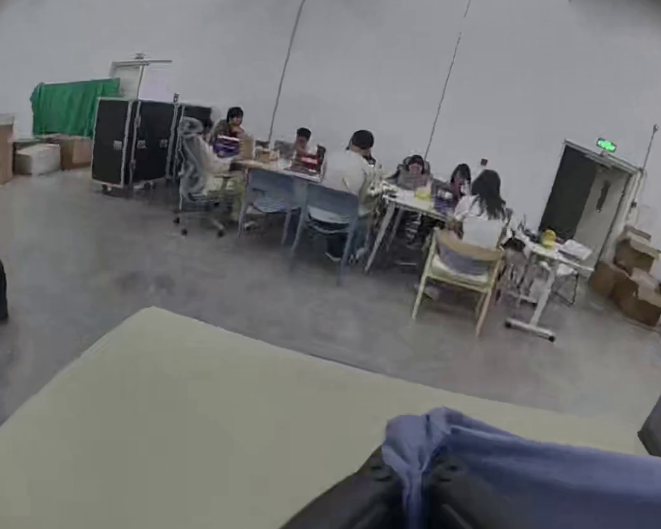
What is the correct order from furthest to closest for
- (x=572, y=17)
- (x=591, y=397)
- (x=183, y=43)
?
1. (x=183, y=43)
2. (x=572, y=17)
3. (x=591, y=397)

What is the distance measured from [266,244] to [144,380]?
2.783 meters

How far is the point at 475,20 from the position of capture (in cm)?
442.7

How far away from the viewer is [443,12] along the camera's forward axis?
4521 millimetres

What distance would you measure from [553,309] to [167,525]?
4156 mm

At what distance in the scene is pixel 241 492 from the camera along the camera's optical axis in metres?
0.679

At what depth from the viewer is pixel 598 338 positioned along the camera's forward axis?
116.43 inches

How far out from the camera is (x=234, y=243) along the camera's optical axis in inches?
140.51

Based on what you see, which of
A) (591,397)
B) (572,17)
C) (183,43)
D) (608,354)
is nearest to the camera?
(591,397)

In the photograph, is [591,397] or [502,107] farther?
[502,107]

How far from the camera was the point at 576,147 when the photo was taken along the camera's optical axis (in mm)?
4598

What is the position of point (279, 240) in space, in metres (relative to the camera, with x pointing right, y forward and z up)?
(-0.559, 3.905, 0.265)

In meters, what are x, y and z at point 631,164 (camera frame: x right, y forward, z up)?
(4.812, 4.342, 1.813)

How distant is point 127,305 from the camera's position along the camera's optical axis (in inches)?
85.52

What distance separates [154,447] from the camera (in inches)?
29.33

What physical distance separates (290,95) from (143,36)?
366.2 centimetres

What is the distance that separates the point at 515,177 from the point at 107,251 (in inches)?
213.15

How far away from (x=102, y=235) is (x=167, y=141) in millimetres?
2351

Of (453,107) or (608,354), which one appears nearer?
(608,354)

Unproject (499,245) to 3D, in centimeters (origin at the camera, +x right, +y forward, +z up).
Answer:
(126.2, 250.3, 15.7)

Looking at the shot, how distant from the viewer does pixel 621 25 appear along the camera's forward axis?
368.6cm

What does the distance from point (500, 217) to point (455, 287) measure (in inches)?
49.72
